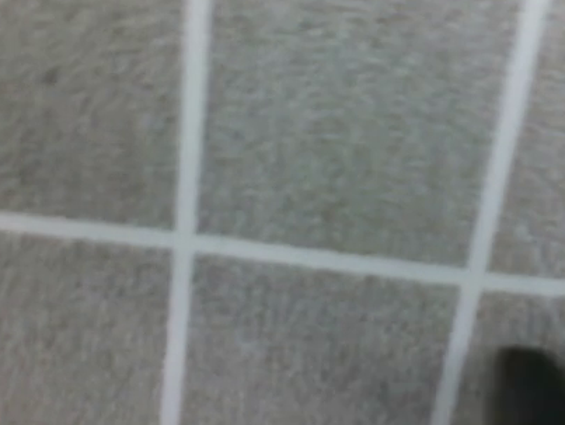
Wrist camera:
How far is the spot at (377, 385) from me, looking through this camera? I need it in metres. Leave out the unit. 0.131
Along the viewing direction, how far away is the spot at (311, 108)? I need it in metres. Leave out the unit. 0.113
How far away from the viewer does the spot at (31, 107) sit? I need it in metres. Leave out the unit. 0.115
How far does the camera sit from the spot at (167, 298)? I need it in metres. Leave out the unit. 0.127
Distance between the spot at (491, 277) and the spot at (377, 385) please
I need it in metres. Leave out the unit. 0.025
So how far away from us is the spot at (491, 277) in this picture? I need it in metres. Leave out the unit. 0.121
